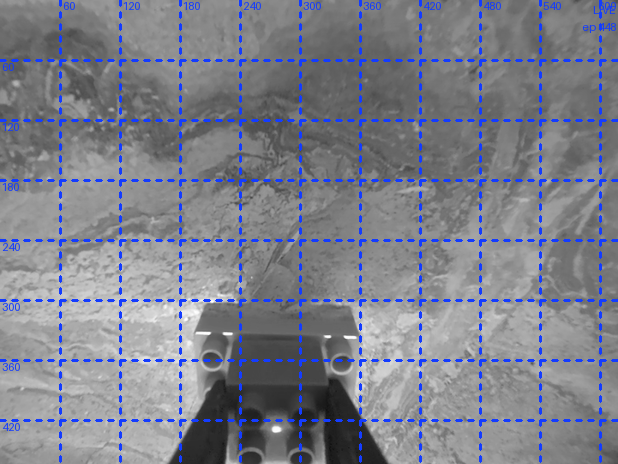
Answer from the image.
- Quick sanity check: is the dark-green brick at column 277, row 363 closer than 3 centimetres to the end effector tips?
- yes
